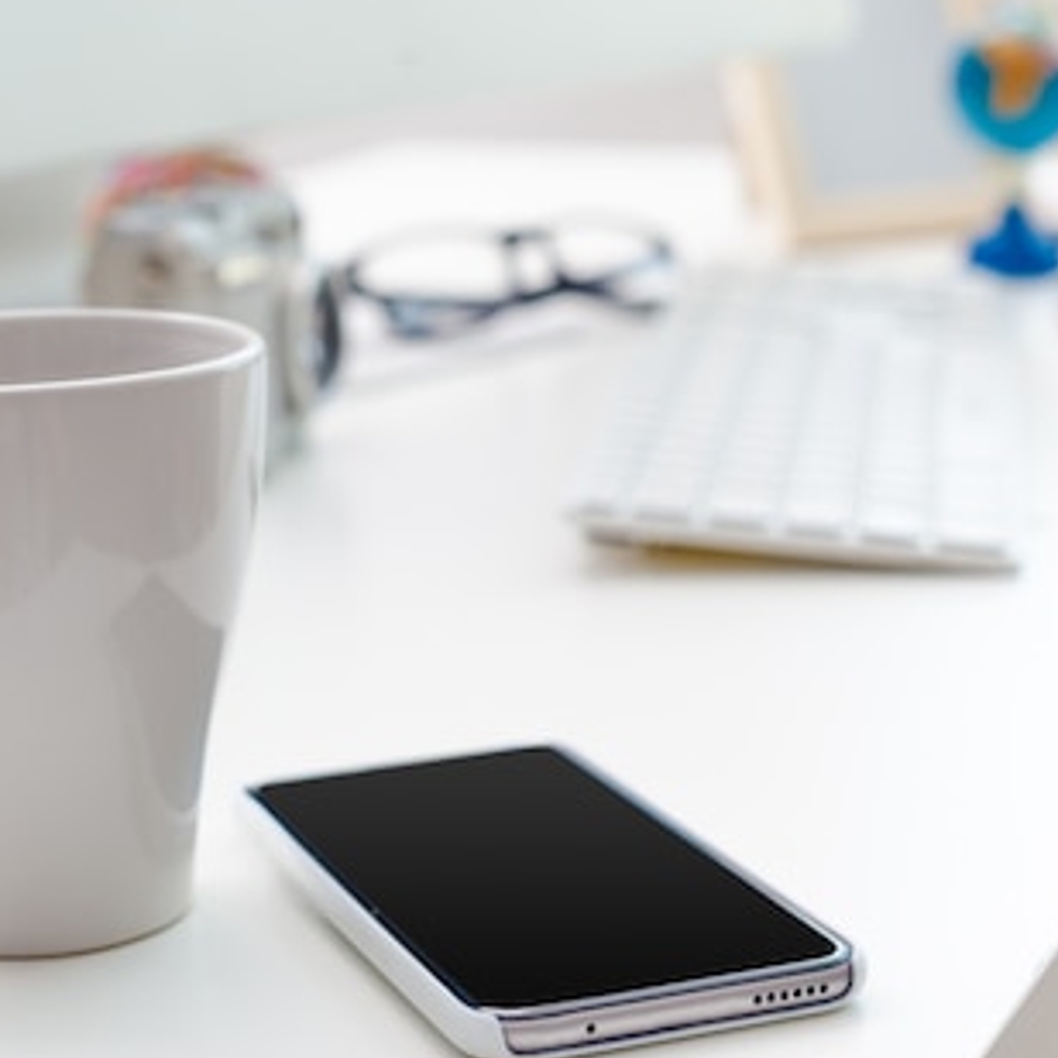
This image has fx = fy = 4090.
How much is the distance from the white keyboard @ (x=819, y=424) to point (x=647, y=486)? 8.2 cm
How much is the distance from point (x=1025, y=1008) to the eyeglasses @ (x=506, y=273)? 61.4 cm
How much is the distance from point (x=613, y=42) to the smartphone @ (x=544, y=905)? 60.6 cm
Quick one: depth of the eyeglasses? 142.4 cm
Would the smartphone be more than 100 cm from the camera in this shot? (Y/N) N
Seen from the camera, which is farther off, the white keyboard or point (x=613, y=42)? point (x=613, y=42)
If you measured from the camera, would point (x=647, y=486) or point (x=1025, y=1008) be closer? point (x=1025, y=1008)
